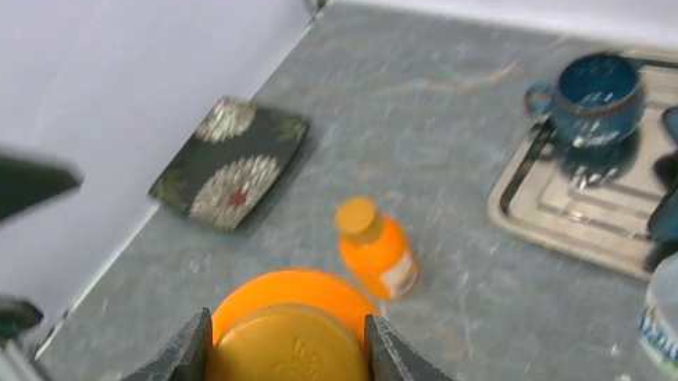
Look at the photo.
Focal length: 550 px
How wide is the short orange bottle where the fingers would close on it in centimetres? 6.0
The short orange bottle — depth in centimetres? 49.0
